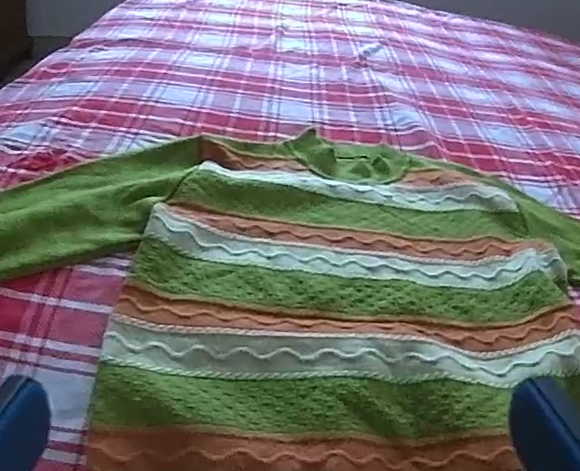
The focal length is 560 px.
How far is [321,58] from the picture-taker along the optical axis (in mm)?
947

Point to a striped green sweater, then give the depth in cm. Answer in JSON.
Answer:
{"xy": [345, 374], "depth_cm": 36.7}

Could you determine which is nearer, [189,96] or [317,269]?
[317,269]

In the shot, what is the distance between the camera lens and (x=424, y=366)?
37.5 cm

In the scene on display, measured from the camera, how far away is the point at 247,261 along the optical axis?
1.502ft

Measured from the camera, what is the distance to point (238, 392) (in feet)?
1.171

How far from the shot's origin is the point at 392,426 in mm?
348

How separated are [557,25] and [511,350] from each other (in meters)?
2.342

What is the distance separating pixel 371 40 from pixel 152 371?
2.968 ft

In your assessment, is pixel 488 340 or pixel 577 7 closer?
pixel 488 340

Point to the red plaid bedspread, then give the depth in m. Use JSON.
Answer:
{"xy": [472, 77], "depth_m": 0.987}

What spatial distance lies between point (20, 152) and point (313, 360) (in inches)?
15.39

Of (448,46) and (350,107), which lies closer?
(350,107)

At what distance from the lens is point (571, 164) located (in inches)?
28.28

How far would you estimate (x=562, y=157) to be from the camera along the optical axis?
73.8 centimetres

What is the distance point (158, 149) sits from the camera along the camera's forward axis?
56.8 centimetres

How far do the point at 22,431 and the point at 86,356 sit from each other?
0.286 m

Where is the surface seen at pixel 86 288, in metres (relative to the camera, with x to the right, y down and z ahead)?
(-0.159, 0.042, 0.412)

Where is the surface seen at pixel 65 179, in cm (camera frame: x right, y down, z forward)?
(-21.8, -5.4, 50.5)
